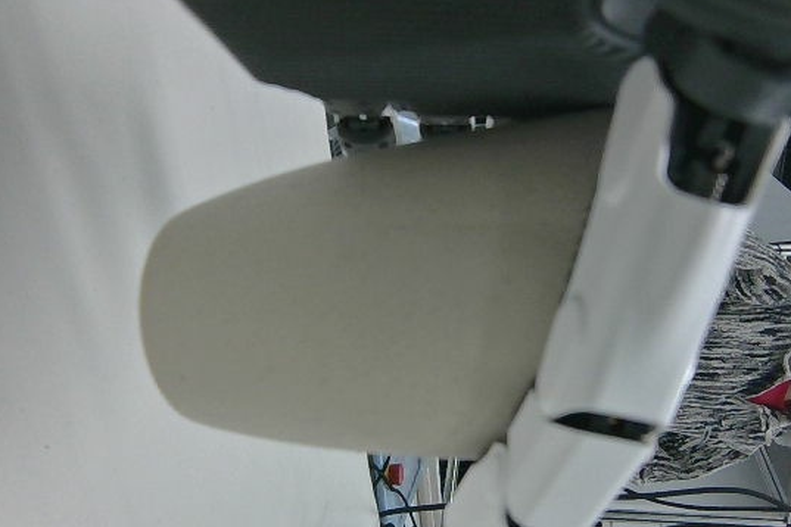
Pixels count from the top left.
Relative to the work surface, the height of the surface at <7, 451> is 0 millimetres.
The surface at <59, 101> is 0 millimetres above the work surface.
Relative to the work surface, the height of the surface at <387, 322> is 156 millimetres.
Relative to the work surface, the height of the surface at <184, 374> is 112 millimetres.
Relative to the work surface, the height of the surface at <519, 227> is 178 millimetres.
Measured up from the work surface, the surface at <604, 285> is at 190 millimetres.
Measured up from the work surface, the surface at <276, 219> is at 131 millimetres.
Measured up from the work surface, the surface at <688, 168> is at 198 millimetres.
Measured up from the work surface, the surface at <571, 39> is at 185 millimetres.
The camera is 185 millimetres above the work surface.
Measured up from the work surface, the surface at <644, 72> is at 194 millimetres.
